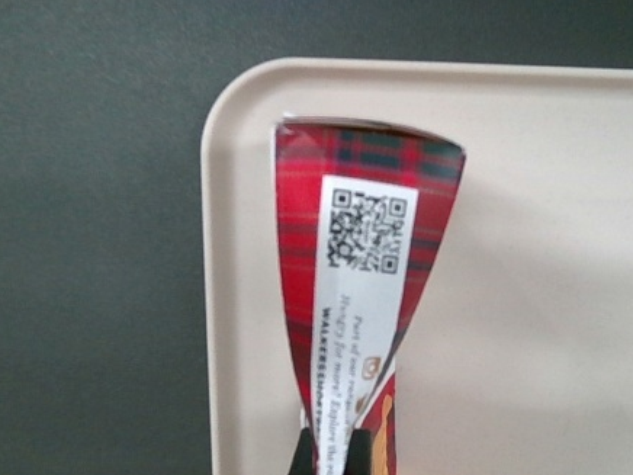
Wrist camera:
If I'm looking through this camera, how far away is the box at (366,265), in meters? Roughly 0.120 m.
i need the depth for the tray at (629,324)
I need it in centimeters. Looks like 22.0 cm.
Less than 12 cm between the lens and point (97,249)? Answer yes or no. No
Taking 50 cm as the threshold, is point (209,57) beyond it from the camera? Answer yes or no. No
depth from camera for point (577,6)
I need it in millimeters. 209 mm or so.
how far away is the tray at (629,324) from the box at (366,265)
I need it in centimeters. That's roughly 15.8 cm.
